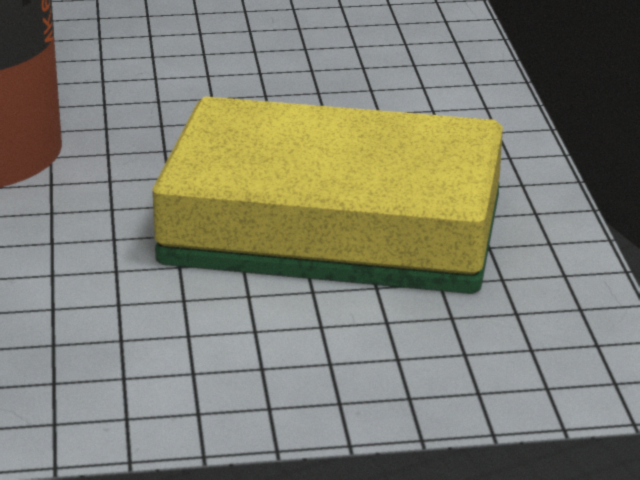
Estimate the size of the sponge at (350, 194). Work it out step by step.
True span ≈ 9.9 cm
Opposite edges: (158, 177), (495, 208)
Span in the image = √((495 − 158)² + (208 − 177)²) = 338 px
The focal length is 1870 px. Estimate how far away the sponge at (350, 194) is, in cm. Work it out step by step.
Depth = focal length × true span / span in the image = 1870 × 9.9 / 338 = 54.8 cm
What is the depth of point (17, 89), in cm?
57.8
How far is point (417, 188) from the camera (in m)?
0.54
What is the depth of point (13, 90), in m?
0.58
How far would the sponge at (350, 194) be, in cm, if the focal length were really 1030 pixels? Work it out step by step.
Depth = focal length × true span / span in the image = 1030 × 9.9 / 338 = 30.2 cm
